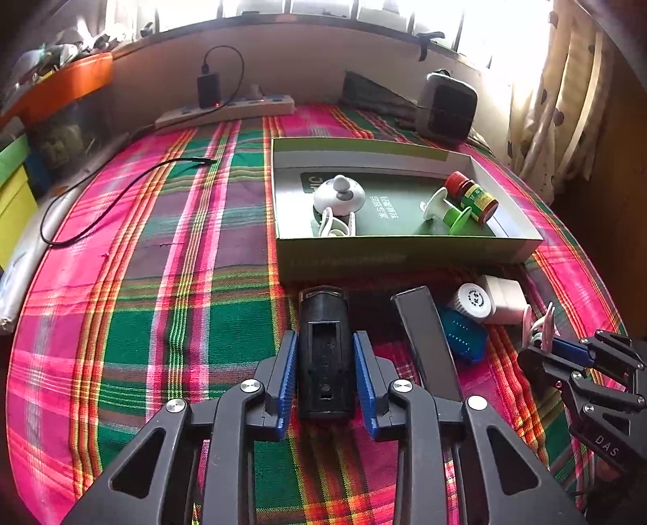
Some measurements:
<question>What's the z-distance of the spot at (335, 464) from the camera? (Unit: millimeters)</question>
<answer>91 mm</answer>
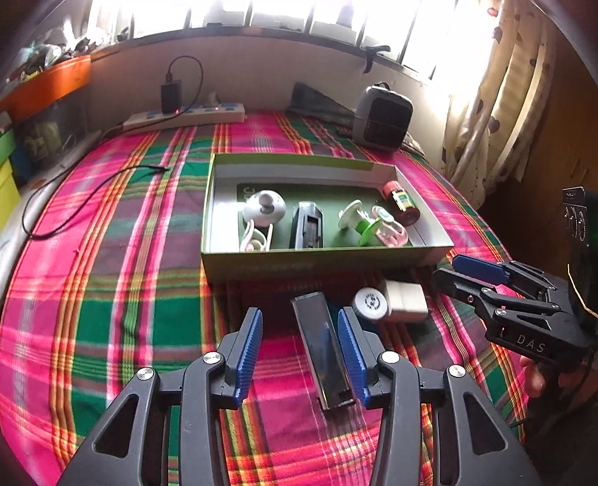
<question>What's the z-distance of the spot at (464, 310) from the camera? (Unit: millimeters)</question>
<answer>197 mm</answer>
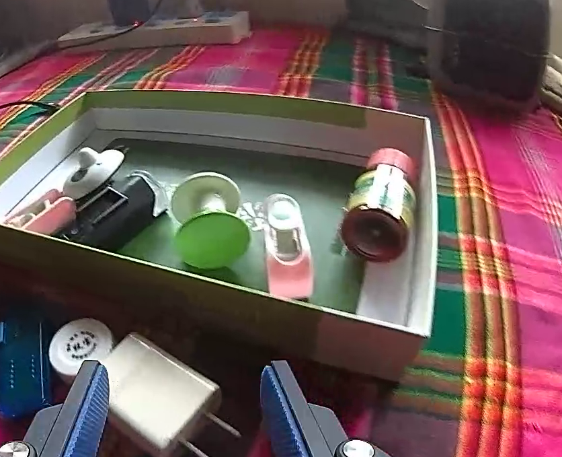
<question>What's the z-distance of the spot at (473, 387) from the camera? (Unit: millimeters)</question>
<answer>149 mm</answer>
